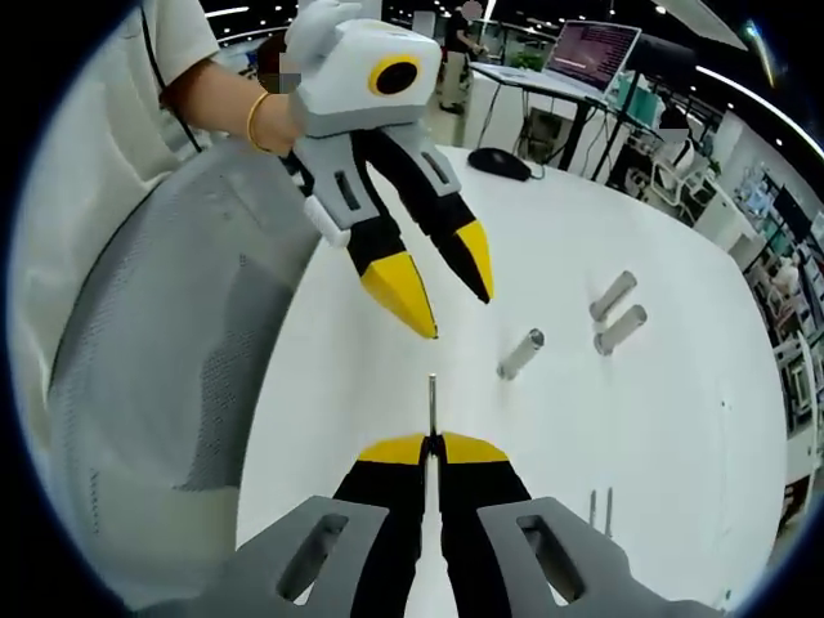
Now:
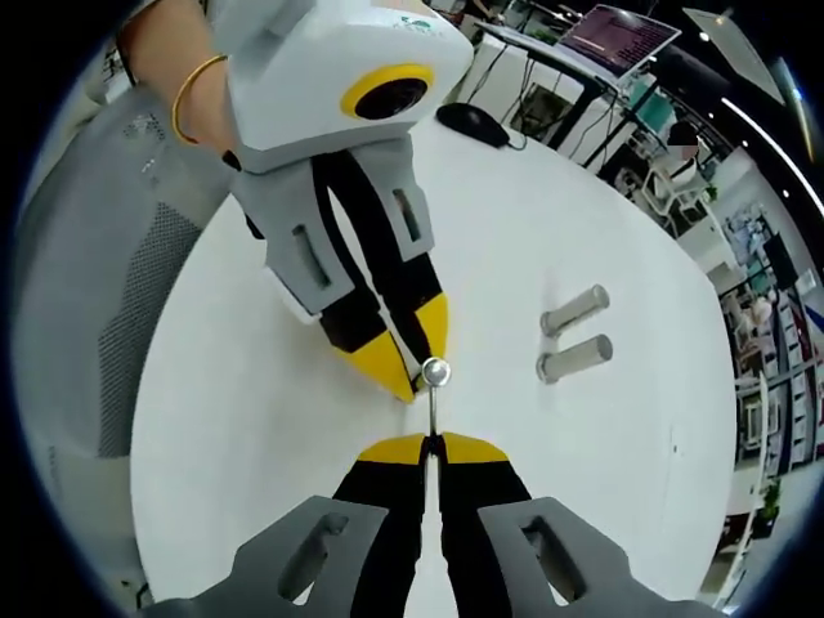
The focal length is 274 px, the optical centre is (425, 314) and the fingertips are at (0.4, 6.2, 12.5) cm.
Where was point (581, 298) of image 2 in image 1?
[615, 284]
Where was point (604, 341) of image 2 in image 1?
[639, 309]
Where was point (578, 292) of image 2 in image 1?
[612, 281]
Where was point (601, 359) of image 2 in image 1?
[640, 322]
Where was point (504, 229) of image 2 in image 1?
[545, 246]
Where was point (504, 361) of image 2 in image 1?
[569, 343]
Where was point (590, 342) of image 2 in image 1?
[628, 312]
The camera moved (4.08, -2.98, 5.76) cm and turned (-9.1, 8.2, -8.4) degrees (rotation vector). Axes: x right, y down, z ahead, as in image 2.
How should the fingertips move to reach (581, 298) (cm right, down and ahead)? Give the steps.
In image 1: (615, 284)
Lens distortion: large, but it mostly cancels out here
Without the rotation = (615, 284) rotated by (9.1, -8.2, 8.4) degrees = (570, 267)
Disparity in y = 267 − 298 = -31 px
Pixels from centre = 267 − 314 = -47 px
Depth = (focal length × move down − pixels from centre × move ahead) / disparity = (274 × (-2.98) − (-47) × 5.76) / (-31) = (-816.52 − (-270.72)) / (-31) = -545.8 / (-31) = 17.6 cm
Right of the camera ≈ 11.3 cm
Down from the camera ≈ -1.2 cm
From the fingertips = (right, down, depth) − fingertips = (11.3, -1.2, 17.6) − (0.4, 6.2, 12.5) = (10.9, -7.4, 5.1) cm
Between the fingers? no
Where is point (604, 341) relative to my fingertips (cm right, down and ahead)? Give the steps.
In image 1: (639, 309)
Lens distortion: large, but it mostly cancels out here
Without the rotation = (639, 309) rotated by (9.1, -8.2, 8.4) degrees = (585, 294)
Disparity in y = 294 − 341 = -47 px
Pixels from centre = 294 − 314 = -20 px
Depth = (focal length × move down − pixels from centre × move ahead) / disparity = (274 × (-2.98) − (-20) × 5.76) / (-47) = (-816.52 − (-115.2)) / (-47) = -701.32 / (-47) = 14.9 cm
Right of the camera ≈ 11.6 cm
Down from the camera ≈ 1.8 cm
From the fingertips = (right, down, depth) − fingertips = (11.6, 1.8, 14.9) − (0.4, 6.2, 12.5) = (11.2, -4.4, 2.4) cm
Between the fingers? no
